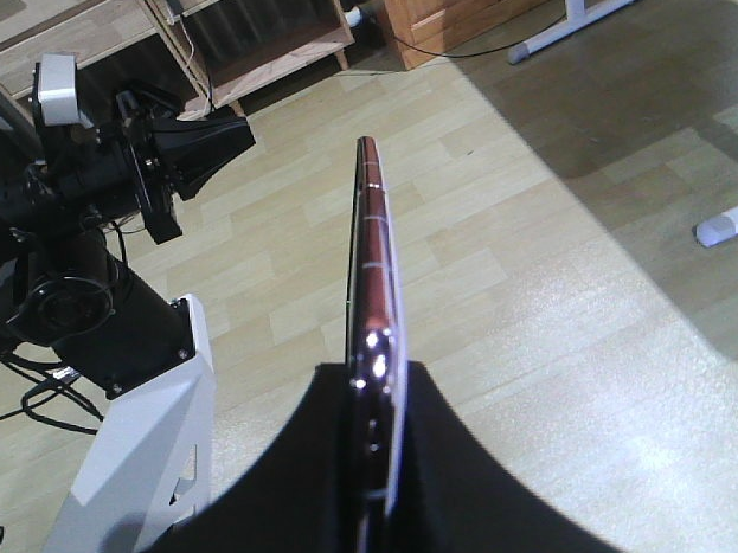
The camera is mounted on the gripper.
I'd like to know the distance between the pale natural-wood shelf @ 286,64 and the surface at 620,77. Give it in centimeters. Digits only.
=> 120.8
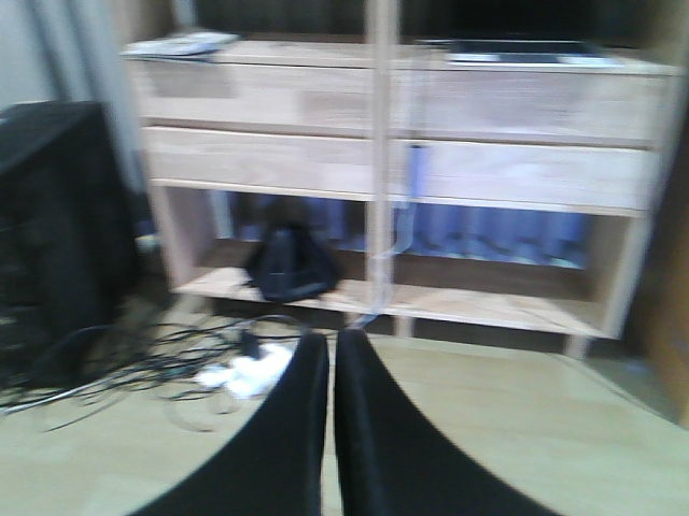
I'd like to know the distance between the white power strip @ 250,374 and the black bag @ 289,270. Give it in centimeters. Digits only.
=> 30.6
